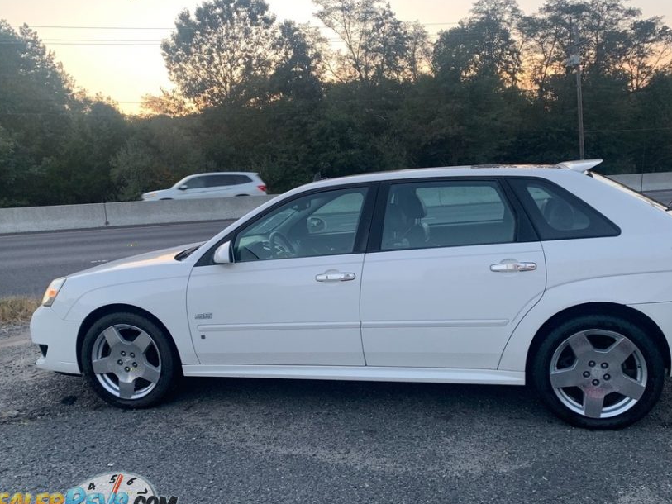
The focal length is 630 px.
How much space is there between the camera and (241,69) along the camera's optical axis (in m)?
44.6

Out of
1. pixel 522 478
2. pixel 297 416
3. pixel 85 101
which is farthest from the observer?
pixel 85 101

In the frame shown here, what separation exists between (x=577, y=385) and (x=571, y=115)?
4526cm

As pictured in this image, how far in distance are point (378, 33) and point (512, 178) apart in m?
44.5

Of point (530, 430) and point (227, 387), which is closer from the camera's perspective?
point (530, 430)

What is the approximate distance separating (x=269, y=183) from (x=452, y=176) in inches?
1487

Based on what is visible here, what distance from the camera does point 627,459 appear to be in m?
3.41

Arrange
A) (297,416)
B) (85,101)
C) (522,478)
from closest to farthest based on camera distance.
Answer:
(522,478) < (297,416) < (85,101)

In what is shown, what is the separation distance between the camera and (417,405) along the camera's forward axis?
4336 millimetres

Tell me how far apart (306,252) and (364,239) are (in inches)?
16.6

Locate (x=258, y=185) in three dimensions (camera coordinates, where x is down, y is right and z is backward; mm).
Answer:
(-2746, -3193, -26074)

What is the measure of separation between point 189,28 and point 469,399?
45797 mm

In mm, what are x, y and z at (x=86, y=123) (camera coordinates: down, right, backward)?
(-7862, -15242, -39059)

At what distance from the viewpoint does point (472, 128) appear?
41675 mm

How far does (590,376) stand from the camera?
3773 mm

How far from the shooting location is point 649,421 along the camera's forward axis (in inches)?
152

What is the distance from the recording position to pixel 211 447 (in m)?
3.84

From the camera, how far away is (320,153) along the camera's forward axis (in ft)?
136

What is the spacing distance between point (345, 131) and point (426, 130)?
5464mm

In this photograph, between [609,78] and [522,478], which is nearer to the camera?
[522,478]

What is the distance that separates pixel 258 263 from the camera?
4268mm

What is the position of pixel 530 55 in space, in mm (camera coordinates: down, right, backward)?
(-15051, 14893, -47727)

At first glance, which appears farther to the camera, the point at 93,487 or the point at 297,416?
the point at 297,416
